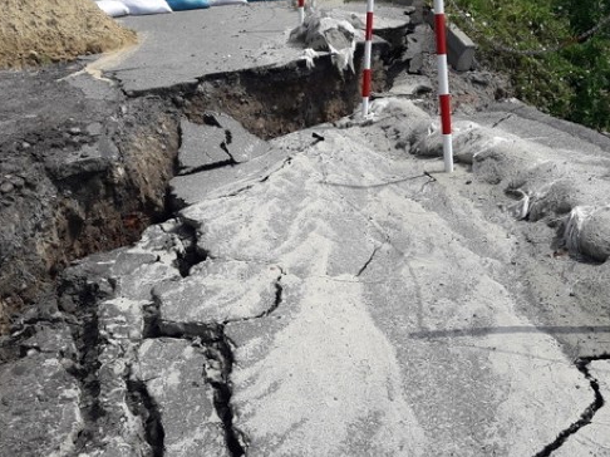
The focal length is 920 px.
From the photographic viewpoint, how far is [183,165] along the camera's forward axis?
6.80m

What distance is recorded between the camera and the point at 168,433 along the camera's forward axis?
3.65m

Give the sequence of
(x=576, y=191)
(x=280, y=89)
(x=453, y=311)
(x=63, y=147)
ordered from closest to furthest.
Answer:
(x=453, y=311) → (x=576, y=191) → (x=63, y=147) → (x=280, y=89)

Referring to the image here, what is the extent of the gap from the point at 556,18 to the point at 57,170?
9665 mm

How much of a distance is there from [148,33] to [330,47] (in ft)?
8.39

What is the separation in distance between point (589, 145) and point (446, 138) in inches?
40.5

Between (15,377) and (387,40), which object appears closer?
(15,377)

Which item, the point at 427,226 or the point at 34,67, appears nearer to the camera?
the point at 427,226

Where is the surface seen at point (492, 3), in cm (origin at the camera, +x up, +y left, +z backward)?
(315, -263, -1280)

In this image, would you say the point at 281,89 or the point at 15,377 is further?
the point at 281,89

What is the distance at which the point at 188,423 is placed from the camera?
12.1ft

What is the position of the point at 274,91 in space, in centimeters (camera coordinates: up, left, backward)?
(126, 28, -834)

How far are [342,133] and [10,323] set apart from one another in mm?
3361

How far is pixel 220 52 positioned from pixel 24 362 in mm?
4899

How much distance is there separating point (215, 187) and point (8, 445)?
8.84 feet

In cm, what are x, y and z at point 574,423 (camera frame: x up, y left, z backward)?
(-72, -100, -351)

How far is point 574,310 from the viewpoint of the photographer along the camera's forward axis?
437 centimetres

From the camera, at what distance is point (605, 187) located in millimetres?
5375

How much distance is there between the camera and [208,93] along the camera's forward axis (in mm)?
7823

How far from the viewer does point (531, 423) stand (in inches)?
138

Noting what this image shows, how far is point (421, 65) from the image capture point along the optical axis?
975 centimetres

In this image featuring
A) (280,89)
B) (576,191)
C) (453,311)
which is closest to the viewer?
(453,311)

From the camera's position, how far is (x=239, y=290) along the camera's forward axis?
15.2 ft
